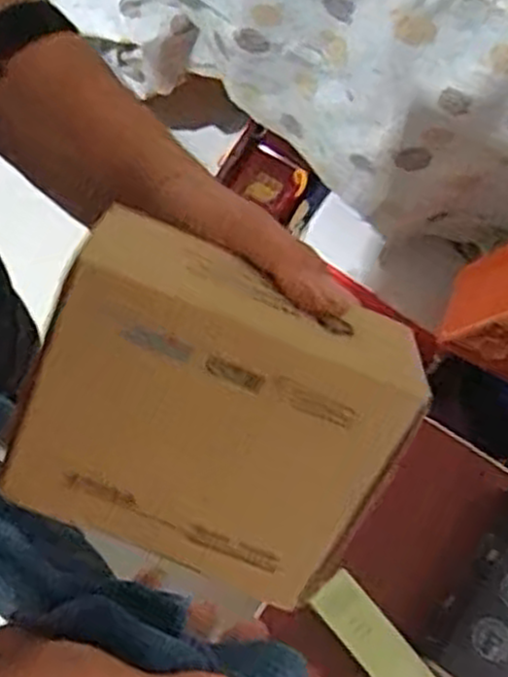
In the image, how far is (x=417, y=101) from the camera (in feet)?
3.065

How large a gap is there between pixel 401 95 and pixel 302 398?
73.2 centimetres

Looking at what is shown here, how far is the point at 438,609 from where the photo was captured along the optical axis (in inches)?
28.80

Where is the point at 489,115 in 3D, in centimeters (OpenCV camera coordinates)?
(26.4, -25.3, 89.4)

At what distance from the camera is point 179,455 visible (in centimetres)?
32.3

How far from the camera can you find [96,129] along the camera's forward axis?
14.77 inches

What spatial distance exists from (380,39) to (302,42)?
12.3 centimetres

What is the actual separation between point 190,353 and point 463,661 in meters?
0.540

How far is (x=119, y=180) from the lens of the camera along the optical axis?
0.381 metres

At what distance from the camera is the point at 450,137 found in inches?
37.65

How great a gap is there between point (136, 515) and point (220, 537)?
0.037 metres

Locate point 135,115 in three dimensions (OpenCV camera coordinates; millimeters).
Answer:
(-58, -109, 374)

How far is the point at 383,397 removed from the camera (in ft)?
0.987

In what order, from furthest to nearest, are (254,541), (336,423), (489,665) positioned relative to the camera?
1. (489,665)
2. (254,541)
3. (336,423)

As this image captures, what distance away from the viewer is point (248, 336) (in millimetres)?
293

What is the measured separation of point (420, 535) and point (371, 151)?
1.719ft

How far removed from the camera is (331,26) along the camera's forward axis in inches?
36.56

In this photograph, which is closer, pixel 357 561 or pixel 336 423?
pixel 336 423

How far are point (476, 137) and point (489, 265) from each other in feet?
0.641

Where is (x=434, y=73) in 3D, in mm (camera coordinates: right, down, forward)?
(202, -299, 881)

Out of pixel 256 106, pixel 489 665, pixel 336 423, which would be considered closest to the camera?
pixel 336 423

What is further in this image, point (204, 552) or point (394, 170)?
point (394, 170)

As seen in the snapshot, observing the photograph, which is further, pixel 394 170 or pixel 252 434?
pixel 394 170
